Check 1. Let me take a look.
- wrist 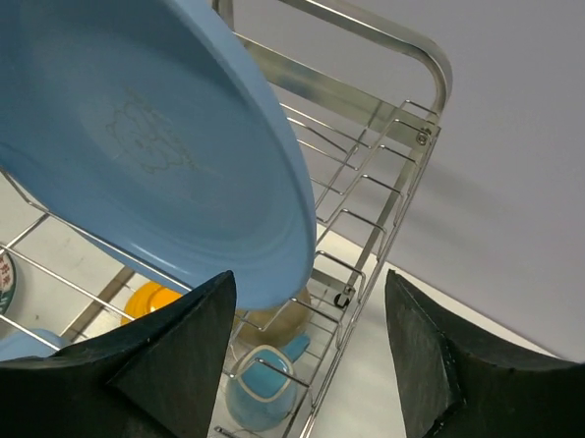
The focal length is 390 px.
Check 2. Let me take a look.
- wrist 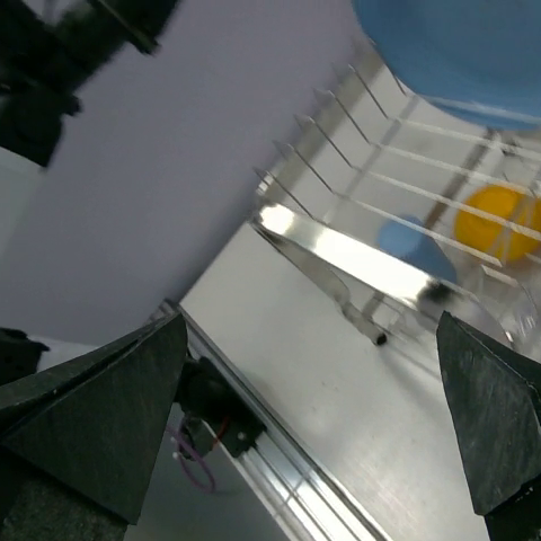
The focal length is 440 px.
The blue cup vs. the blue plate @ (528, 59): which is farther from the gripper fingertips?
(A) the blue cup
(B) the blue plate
(A)
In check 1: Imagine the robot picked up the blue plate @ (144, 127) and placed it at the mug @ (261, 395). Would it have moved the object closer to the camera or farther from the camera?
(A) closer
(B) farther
(B)
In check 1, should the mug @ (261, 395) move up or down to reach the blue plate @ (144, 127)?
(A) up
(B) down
(A)
